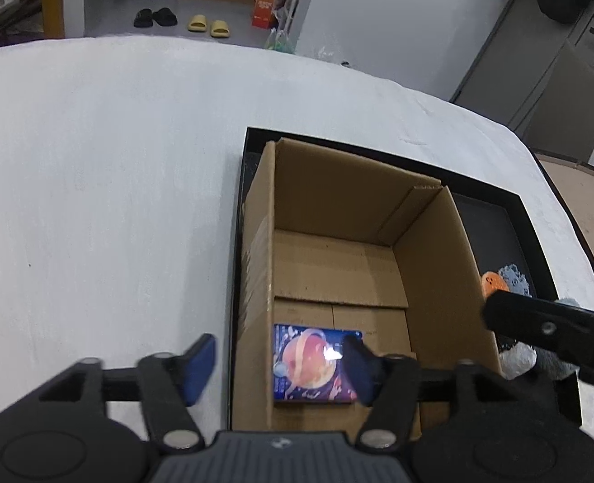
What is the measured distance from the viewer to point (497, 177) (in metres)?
0.51

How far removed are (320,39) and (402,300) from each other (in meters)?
1.40

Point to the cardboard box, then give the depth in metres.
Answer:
[429,248], 0.264 metres

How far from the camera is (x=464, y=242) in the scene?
22.6 centimetres

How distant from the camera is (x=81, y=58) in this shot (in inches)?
16.46

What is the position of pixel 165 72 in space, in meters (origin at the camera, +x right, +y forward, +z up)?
(-0.193, 0.433, 0.256)

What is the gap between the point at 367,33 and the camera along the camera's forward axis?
1291 mm

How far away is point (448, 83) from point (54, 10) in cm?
174.5

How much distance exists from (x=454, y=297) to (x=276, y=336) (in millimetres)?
132

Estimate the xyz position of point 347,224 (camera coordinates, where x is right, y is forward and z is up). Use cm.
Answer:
(4.3, 28.4, 1.4)

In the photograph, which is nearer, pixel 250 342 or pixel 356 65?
pixel 250 342

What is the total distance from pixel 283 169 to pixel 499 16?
5.604 ft

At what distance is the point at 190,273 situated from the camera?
25.8cm

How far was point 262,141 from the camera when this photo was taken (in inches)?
13.52

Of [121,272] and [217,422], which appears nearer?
[217,422]

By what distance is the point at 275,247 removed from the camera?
0.28 metres

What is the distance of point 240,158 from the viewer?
0.35 m
